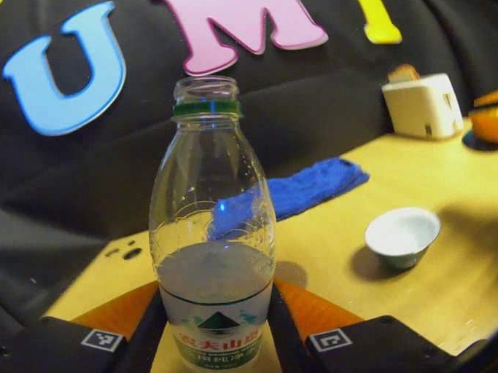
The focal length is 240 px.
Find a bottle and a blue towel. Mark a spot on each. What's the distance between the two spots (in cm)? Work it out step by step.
Bottle: at (213, 218), depth ≈ 9.0 cm
Blue towel: at (332, 175), depth ≈ 44.1 cm
Gap in the image plane ≈ 23.7 cm
Depth gap = 44.1 − 9.0 = 35.1 cm
Straight-line distance = √(gap in the image plane² + depth gap²) = √(23.7² + 35.1²) = 42.4 cm
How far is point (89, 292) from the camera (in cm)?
36.0
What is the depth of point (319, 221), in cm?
34.2
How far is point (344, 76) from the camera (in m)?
0.481
